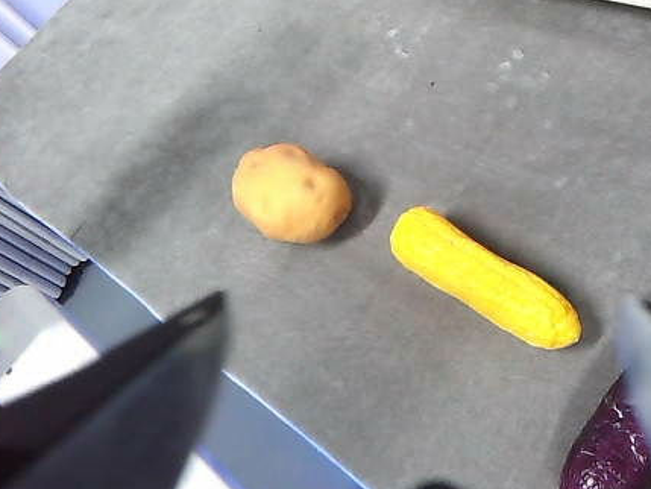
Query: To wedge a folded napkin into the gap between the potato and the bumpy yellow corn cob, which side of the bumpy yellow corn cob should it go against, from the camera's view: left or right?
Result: left
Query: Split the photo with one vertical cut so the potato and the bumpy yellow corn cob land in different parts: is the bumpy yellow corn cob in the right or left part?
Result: right
